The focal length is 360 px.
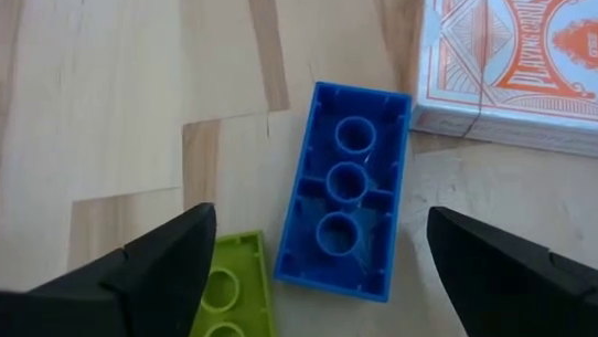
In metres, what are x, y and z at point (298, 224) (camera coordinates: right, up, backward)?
(0.000, -0.017, -0.109)

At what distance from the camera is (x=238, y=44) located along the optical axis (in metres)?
0.154

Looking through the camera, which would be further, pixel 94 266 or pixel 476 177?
pixel 476 177

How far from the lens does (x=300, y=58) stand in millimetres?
150

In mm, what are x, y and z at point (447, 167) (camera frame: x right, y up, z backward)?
(54, 0, -133)

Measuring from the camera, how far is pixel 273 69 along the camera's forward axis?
0.149 meters

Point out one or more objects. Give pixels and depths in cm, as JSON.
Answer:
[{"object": "red-backed playing card box", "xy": [537, 58], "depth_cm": 12.4}, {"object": "flat green brick", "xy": [225, 312], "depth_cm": 11.2}, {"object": "blue brick", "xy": [344, 207], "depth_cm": 10.9}]

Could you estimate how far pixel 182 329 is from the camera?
8.4 centimetres

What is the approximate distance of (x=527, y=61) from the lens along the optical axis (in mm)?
123

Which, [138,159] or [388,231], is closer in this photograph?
[388,231]

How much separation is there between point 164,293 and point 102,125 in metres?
0.099

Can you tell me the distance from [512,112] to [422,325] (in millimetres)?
75

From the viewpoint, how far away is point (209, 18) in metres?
0.160

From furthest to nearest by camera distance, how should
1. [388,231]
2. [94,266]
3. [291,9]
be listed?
1. [291,9]
2. [388,231]
3. [94,266]

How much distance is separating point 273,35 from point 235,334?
0.384 ft

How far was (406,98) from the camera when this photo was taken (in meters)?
0.115

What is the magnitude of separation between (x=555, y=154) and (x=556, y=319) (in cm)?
9.0

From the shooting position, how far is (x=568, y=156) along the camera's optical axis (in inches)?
5.21
